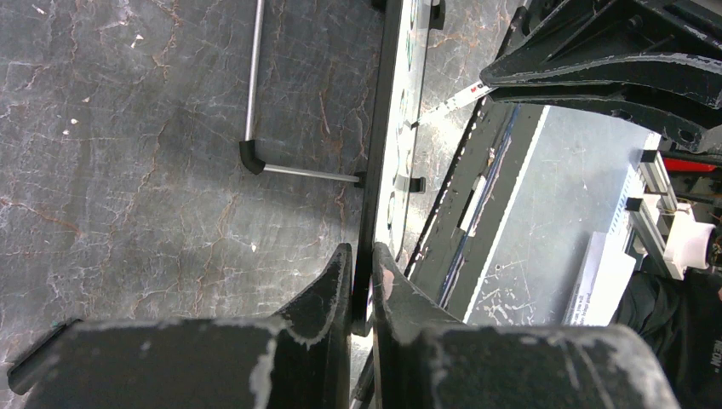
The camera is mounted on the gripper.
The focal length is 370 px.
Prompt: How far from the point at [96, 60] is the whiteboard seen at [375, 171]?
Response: ~18.5 cm

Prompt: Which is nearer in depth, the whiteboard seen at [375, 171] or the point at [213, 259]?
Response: The whiteboard seen at [375, 171]

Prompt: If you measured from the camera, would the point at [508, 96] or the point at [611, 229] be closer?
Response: The point at [508, 96]

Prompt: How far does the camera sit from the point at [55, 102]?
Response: ~19.6 cm

